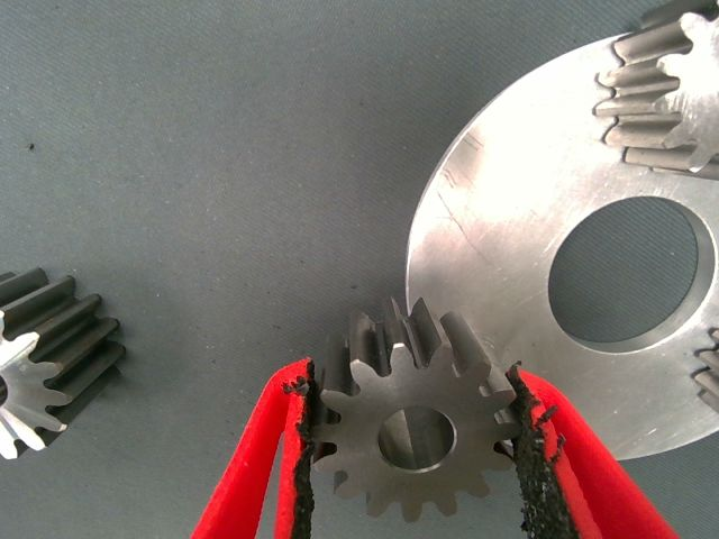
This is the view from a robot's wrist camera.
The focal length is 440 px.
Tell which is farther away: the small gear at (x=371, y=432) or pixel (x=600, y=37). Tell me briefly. That's pixel (x=600, y=37).
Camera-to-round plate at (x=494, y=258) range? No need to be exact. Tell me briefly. 131 mm or so.
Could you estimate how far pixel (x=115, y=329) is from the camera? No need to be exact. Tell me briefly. Approximately 143 mm.
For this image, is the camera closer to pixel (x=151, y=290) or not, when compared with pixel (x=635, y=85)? no
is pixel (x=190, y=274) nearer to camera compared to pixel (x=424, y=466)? no
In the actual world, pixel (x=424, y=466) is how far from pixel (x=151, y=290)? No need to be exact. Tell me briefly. About 102 mm, straight-line.
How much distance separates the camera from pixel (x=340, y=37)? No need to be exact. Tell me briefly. Roughly 119 mm.
